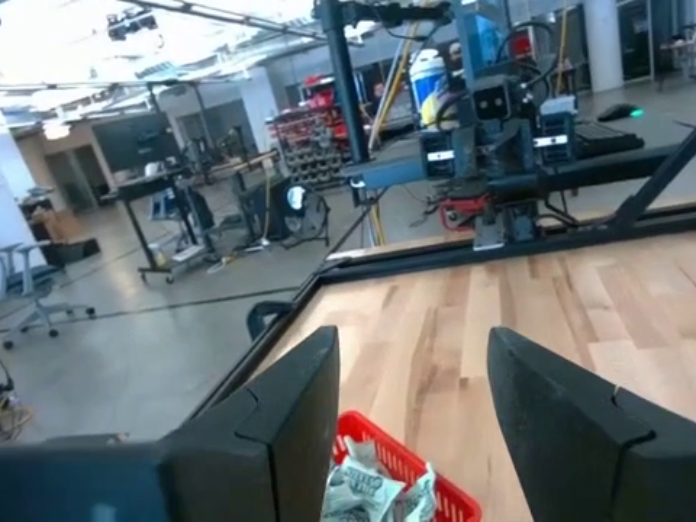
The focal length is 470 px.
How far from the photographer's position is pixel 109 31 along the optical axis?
4182 mm

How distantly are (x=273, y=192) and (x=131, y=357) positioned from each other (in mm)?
1786

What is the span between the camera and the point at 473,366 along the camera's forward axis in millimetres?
499

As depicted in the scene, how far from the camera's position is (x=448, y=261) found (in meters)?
0.787

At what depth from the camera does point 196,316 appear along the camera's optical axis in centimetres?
276.7

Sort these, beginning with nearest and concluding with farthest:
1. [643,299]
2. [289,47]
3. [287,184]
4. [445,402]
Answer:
[445,402] < [643,299] < [287,184] < [289,47]

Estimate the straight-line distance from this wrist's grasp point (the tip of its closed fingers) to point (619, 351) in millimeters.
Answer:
449

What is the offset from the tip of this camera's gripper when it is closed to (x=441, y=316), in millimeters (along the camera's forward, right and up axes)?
(496, 106, -53)

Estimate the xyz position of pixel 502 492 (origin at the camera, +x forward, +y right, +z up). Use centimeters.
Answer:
(35.7, 12.1, -18.1)

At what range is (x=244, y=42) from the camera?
4.226 meters

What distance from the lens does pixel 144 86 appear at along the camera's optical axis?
4.392m

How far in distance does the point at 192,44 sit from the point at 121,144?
1155 millimetres

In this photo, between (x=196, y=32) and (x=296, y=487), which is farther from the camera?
(x=196, y=32)

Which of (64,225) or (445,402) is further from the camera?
(64,225)

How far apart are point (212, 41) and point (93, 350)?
113.59 inches

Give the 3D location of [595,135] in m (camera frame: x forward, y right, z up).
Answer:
(1.058, 0.575, 0.291)

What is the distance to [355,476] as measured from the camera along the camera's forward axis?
0.949 feet

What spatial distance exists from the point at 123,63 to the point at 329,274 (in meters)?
4.390

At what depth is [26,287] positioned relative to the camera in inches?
148.49

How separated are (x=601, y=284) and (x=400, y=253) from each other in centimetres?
36.0

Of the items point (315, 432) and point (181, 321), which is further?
point (181, 321)

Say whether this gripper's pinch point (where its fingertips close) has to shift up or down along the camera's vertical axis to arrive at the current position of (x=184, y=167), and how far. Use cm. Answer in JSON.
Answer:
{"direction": "up", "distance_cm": 80.0}

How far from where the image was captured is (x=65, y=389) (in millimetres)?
2417

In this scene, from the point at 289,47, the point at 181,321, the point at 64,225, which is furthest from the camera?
the point at 64,225

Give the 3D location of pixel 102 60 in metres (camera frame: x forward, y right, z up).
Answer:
(4.292, -2.187, 1.792)

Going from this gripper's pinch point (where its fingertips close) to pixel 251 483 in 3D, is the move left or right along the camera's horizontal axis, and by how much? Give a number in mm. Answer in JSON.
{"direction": "left", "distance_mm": 26}

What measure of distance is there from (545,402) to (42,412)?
2741 millimetres
